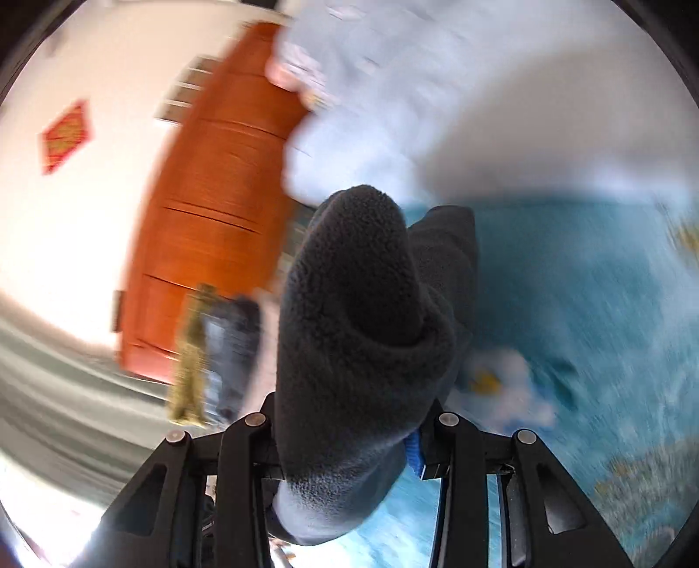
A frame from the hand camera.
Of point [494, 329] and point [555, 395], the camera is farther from point [494, 329].
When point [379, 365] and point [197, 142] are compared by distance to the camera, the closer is point [379, 365].
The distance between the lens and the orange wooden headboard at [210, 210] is 0.827 metres.
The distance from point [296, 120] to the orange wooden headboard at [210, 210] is 0.475 metres.
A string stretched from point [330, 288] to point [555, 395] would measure 0.164 metres.
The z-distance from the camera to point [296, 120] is 0.854 metres.
